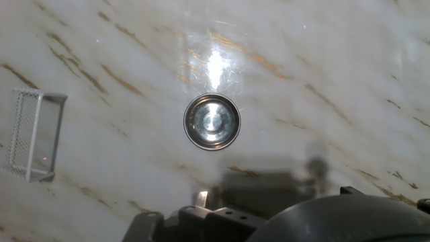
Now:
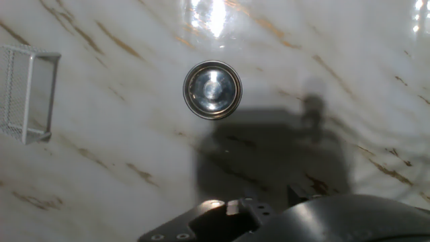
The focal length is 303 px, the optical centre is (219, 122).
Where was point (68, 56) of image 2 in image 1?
[74, 97]
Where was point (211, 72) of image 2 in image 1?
[210, 105]
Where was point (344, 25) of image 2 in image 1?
[331, 55]
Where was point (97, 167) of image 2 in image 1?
[99, 206]
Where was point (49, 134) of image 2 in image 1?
[52, 173]
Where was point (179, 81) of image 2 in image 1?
[180, 115]
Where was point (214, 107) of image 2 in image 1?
[214, 138]
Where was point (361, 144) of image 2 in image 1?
[364, 168]
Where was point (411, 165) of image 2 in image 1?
[417, 187]
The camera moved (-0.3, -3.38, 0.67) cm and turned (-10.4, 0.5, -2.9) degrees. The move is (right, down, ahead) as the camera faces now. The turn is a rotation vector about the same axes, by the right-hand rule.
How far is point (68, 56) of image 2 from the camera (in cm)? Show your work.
Same point in image 1: (74, 97)
Lens distortion: small
Corrected for the turn = (74, 97) rotated by (10.4, -0.5, 2.9) degrees = (69, 32)
Shift in y = 32 − 56 = -24 px
Pixels from centre = 32 − 122 = -90 px
Depth = (focal length × move down − pixels from centre × move ahead) ÷ shift = (303 × (-3.38) − (-90) × 0.67) ÷ (-24) = (-1024.14 − (-60.3)) ÷ (-24) = -963.84 ÷ (-24) = 40.2 cm
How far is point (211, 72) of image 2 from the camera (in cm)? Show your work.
Same point in image 1: (210, 105)
Lens distortion: small
Corrected for the turn = (210, 105) rotated by (10.4, -0.5, 2.9) degrees = (209, 48)
Shift in y = 48 − 72 = -24 px
Pixels from centre = 48 − 122 = -74 px
Depth = (focal length × move down − pixels from centre × move ahead) ÷ shift = (303 × (-3.38) − (-74) × 0.67) ÷ (-24) = (-1024.14 − (-49.58)) ÷ (-24) = -974.56 ÷ (-24) = 40.6 cm
